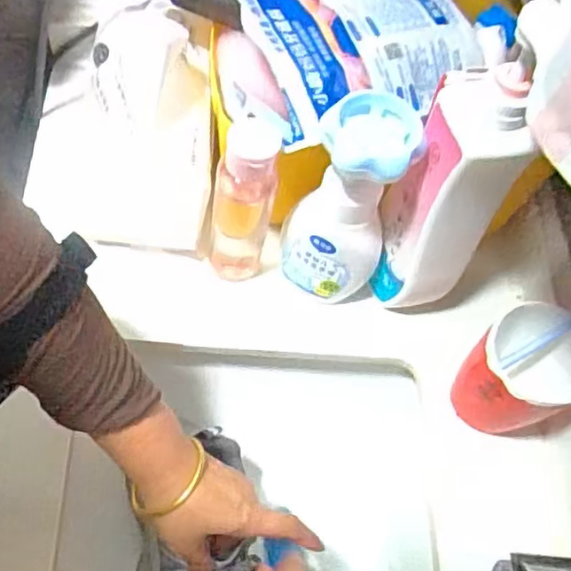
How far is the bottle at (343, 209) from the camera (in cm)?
50.3
